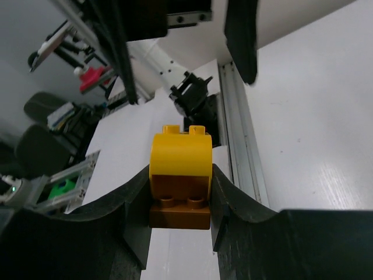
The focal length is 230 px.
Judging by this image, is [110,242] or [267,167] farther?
[267,167]

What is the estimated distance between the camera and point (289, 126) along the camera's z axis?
0.482m

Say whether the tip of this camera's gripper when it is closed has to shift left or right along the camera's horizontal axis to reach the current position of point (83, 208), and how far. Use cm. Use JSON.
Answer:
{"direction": "left", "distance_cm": 3.0}

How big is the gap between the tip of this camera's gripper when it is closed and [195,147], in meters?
0.033

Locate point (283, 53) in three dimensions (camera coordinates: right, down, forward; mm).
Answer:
(258, -237, 639)

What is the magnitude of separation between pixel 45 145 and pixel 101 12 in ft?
6.934

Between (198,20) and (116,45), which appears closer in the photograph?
(116,45)

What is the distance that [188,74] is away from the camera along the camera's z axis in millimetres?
523

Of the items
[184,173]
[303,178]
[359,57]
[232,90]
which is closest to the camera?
[184,173]

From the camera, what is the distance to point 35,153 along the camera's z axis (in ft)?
5.831

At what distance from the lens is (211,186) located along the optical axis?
0.376ft

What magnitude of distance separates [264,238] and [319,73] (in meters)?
0.586

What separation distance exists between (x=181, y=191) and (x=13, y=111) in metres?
2.957

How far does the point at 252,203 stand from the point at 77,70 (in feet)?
5.008

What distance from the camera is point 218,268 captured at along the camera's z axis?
0.276ft

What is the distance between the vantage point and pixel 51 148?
76.20 inches

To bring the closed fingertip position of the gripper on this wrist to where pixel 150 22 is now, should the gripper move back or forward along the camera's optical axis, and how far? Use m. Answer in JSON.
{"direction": "forward", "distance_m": 0.042}

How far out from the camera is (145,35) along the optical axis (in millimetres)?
200

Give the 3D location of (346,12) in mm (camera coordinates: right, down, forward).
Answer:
(411, -334, 601)

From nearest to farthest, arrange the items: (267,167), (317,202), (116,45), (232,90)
(116,45) → (317,202) → (267,167) → (232,90)

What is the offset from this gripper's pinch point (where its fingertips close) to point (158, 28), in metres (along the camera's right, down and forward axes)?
(-0.023, -0.114, 0.048)

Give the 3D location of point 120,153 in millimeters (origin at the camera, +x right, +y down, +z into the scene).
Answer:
(-245, 50, 784)

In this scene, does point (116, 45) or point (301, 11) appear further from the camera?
point (301, 11)

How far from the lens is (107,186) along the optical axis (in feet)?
2.321

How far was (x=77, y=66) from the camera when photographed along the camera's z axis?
4.525 feet

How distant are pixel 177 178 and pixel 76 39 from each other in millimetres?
1047

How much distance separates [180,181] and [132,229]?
1.50 inches
